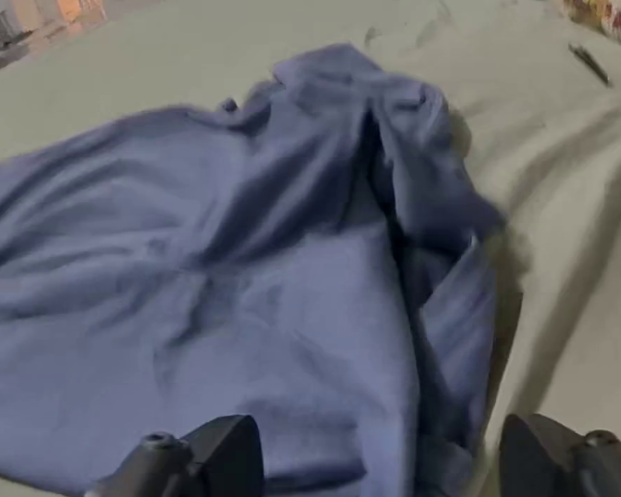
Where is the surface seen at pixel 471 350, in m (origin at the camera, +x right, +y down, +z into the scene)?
(0.071, 0.046, 0.164)

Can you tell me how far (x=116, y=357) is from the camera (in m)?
0.21

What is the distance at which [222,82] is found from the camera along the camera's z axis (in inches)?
16.98

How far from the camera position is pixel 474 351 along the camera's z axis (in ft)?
0.54

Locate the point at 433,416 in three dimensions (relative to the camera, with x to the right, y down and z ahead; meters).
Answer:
(0.050, 0.071, 0.154)

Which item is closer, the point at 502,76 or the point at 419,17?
the point at 502,76

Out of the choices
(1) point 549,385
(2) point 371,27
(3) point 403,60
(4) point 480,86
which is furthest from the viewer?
(2) point 371,27

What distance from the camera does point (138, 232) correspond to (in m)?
0.27

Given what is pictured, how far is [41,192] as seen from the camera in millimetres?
341

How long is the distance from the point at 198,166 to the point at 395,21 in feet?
1.23

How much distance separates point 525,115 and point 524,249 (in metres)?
0.16

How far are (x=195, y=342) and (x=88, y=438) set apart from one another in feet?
0.27

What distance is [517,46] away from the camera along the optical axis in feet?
1.29

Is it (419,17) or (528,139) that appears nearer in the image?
(528,139)

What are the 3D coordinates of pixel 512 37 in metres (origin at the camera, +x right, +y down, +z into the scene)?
(0.246, -0.272, 0.416)

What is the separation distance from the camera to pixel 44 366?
0.21m

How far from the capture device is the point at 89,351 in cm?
21.7

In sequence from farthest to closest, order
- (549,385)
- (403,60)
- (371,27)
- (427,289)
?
(371,27), (403,60), (427,289), (549,385)

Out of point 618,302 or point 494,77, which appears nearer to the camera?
point 618,302

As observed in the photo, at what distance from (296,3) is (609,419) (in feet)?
2.45

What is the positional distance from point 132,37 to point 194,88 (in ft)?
1.51

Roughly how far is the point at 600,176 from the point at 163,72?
1.741 feet

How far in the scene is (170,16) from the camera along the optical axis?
78.4 centimetres
